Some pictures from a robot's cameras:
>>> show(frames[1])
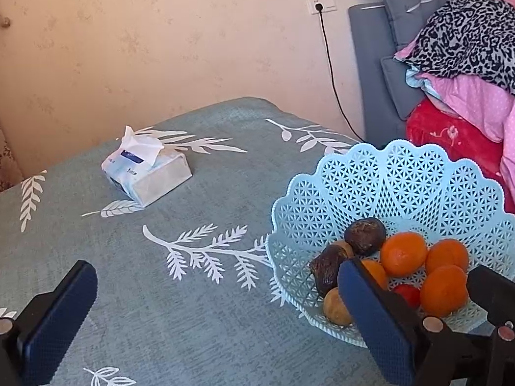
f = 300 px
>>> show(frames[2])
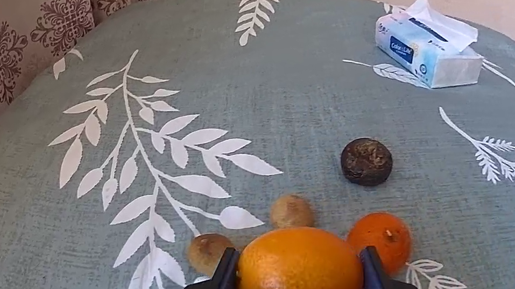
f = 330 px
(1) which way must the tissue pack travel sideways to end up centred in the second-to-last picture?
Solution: Right.
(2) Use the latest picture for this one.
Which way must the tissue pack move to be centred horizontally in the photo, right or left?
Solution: Left.
